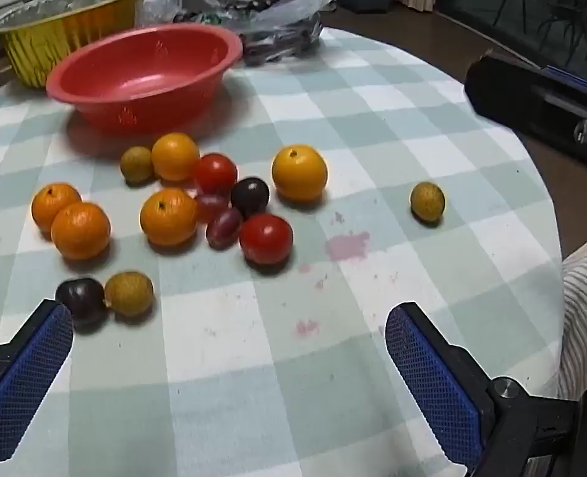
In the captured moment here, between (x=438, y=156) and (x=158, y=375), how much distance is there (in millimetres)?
278

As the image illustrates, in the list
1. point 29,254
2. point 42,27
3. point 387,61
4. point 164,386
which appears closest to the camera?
point 164,386

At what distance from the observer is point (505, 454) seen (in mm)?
56

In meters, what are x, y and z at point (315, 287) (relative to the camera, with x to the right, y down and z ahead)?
(0.013, 0.029, 0.222)

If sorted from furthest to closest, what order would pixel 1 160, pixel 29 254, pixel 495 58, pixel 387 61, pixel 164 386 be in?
pixel 387 61, pixel 1 160, pixel 29 254, pixel 164 386, pixel 495 58

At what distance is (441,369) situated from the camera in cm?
8.4

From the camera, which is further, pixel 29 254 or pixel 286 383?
pixel 29 254

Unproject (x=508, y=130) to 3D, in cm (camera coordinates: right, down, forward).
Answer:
(24.1, -10.7, 35.9)

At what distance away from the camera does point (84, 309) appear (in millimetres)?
180

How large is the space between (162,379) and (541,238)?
27.9 cm

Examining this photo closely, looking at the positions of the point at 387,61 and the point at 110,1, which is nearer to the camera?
the point at 110,1

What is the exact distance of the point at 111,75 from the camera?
368mm

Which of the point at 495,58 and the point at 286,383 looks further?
the point at 286,383

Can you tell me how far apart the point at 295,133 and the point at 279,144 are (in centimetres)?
2.2

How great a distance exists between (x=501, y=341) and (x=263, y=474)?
14.9 cm

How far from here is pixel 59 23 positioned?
322mm

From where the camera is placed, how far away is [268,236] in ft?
0.709

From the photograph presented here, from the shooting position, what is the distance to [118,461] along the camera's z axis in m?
0.143

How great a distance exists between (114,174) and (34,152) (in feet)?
0.357

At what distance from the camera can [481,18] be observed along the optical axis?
7.498ft

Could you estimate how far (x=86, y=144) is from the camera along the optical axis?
1.018 feet

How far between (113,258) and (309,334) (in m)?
0.132

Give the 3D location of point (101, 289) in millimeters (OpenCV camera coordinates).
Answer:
(-105, 30, 192)
